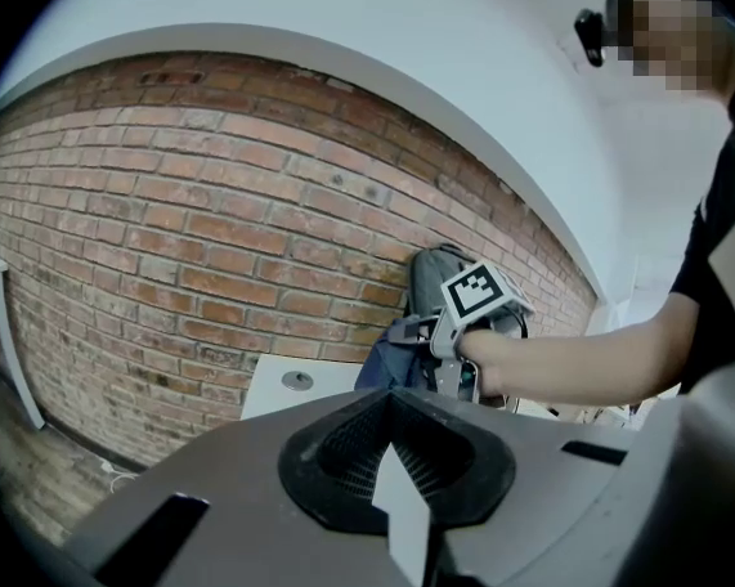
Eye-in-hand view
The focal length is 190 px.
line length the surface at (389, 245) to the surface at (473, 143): 14.0 inches
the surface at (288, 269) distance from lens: 16.4 inches
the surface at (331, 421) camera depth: 2.8 inches
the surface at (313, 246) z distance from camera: 16.6 inches
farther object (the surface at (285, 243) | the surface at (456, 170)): the surface at (456, 170)
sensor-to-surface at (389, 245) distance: 18.6 inches
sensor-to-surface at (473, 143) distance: 15.2 inches
